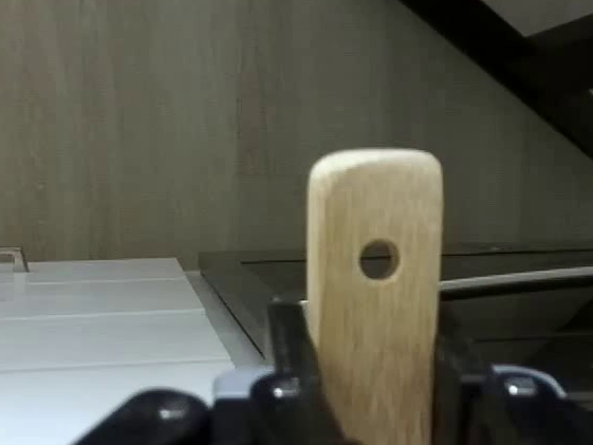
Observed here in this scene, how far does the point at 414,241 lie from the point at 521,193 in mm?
1203

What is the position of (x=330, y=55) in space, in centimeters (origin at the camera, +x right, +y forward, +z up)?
(4.9, 122.7, 25.6)

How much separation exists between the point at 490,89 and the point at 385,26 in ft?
0.65

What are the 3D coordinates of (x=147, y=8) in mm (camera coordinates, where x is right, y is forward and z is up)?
(-225, 1165, 319)

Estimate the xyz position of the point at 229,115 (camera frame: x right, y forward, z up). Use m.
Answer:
(-0.104, 1.201, 0.164)

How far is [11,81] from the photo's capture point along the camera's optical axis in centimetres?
113.0

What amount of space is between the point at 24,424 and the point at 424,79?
1007 mm

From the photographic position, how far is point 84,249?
116.6cm

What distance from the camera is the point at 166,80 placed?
117.8cm

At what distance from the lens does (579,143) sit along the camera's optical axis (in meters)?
1.22

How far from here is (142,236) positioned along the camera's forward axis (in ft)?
3.88

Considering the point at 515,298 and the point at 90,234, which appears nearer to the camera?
the point at 515,298

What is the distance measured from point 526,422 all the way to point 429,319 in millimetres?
37

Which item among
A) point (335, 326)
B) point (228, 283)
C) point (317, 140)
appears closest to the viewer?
point (335, 326)

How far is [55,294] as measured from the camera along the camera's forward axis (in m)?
0.76

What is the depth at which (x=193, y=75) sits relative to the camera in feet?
3.89

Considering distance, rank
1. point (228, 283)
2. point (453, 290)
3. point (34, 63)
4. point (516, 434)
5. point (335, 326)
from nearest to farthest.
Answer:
point (516, 434), point (335, 326), point (453, 290), point (228, 283), point (34, 63)

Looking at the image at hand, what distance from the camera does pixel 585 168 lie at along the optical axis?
1.32 m

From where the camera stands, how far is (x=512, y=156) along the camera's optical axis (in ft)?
4.25

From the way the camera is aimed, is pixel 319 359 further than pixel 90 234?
No

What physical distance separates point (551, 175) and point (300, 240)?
42.2 centimetres

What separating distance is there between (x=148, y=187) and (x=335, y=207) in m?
1.06
